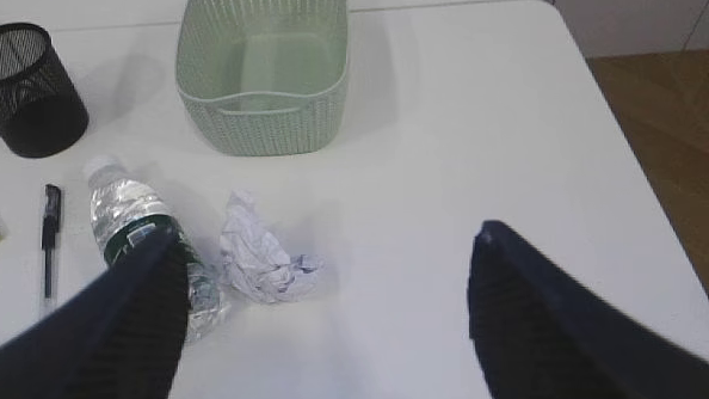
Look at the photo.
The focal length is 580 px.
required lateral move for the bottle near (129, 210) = left
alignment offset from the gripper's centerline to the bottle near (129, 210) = 145 mm left, then 180 mm down
